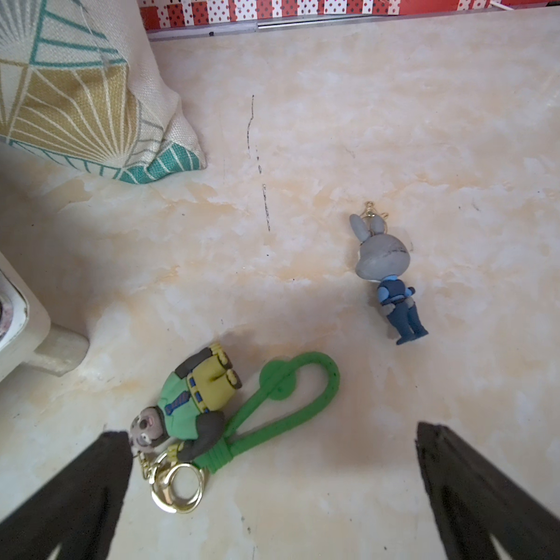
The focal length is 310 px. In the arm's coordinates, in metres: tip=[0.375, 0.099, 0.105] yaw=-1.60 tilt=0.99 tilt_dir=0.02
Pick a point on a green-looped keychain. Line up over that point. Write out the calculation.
Green-looped keychain: pixel (279, 372)
Spot straight below the gripper: (284, 461)
Error right in the image ≈ -0.002 m
Error up in the image ≈ 0.044 m
Image right, in the arm's axes = (cos(yaw), sin(yaw)) = (cos(-1.60), sin(-1.60)) = (-0.029, -1.000)
Image up, in the arm's axes = (-sin(yaw), cos(yaw)) = (1.000, -0.029)
Move = error right × image right + error up × image up = -0.002 × (-0.029, -1.000) + 0.044 × (1.000, -0.029) = (0.044, 0.001) m
Goal = tip + move = (0.375, 0.099) + (0.044, 0.001) = (0.419, 0.100) m
Length of the move = √(0.044² + 0.001²) = 0.044 m
Lined up already (within 0.02 m)? 0.044 ≥ 0.02, so no
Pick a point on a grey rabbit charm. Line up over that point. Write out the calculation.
Grey rabbit charm: pixel (382, 263)
Spot straight below the gripper: (284, 461)
Error right in the image ≈ 0.062 m
Error up in the image ≈ 0.101 m
Image right, in the arm's axes = (cos(yaw), sin(yaw)) = (cos(-1.60), sin(-1.60)) = (-0.029, -1.000)
Image up, in the arm's axes = (-sin(yaw), cos(yaw)) = (1.000, -0.029)
Move = error right × image right + error up × image up = 0.062 × (-0.029, -1.000) + 0.101 × (1.000, -0.029) = (0.099, -0.065) m
Goal = tip + move = (0.375, 0.099) + (0.099, -0.065) = (0.474, 0.034) m
Length of the move = √(0.099² + (-0.065)²) = 0.118 m
Lined up already (within 0.02 m)? 0.118 ≥ 0.02, so no
